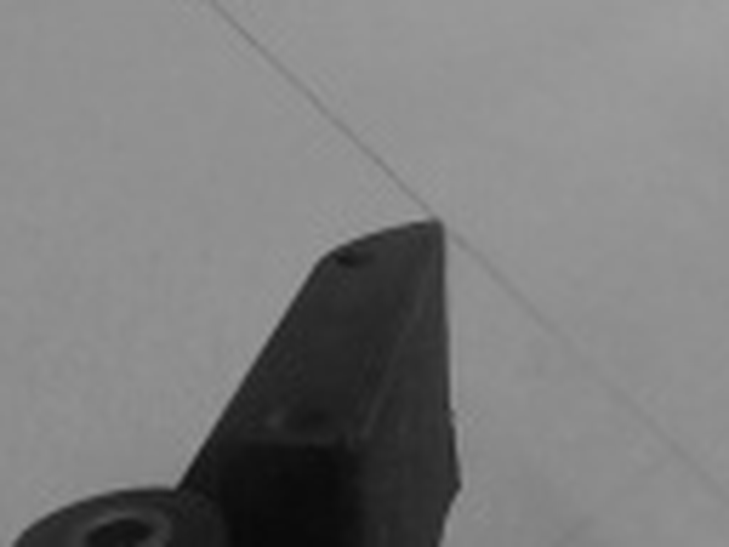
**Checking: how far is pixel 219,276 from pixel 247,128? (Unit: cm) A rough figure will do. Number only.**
3

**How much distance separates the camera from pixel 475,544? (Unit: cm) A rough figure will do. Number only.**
16

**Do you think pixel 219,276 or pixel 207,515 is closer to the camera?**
pixel 207,515

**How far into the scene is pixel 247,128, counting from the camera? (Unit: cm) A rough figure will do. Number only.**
21

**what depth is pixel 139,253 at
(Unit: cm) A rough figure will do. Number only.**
20

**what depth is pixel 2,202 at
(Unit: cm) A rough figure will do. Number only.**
21

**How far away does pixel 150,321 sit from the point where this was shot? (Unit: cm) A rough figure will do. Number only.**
19

